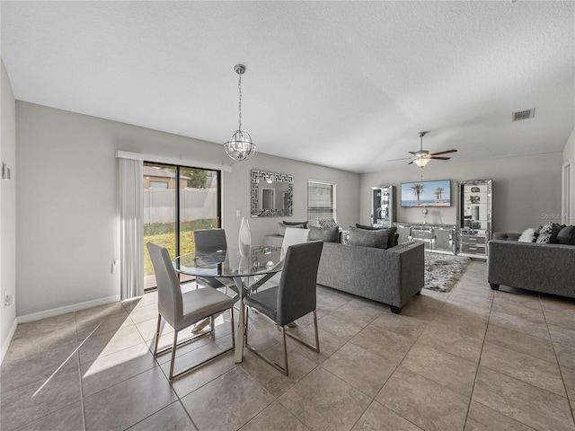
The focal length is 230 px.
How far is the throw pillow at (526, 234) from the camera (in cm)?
383.2
